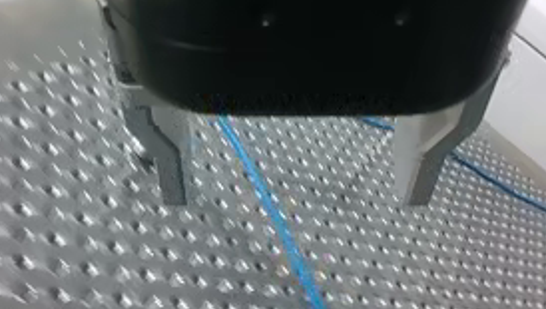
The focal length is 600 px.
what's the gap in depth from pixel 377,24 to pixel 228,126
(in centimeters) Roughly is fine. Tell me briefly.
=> Seen from the camera, pixel 228,126 lies further off than pixel 377,24 by about 33 centimetres.
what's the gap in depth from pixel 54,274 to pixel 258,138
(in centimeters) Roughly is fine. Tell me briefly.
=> Seen from the camera, pixel 258,138 lies further off than pixel 54,274 by about 17 centimetres.
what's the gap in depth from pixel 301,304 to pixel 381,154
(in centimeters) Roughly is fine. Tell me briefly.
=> Seen from the camera, pixel 381,154 lies further off than pixel 301,304 by about 19 centimetres.
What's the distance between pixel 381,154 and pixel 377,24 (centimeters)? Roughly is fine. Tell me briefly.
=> The Euclidean distance from pixel 381,154 to pixel 377,24 measures 44 centimetres.
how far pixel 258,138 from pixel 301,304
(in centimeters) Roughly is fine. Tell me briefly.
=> From pixel 258,138 to pixel 301,304 it is 13 centimetres.
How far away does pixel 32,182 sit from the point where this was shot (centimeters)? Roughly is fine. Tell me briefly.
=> The camera is separated from pixel 32,182 by 28 centimetres.
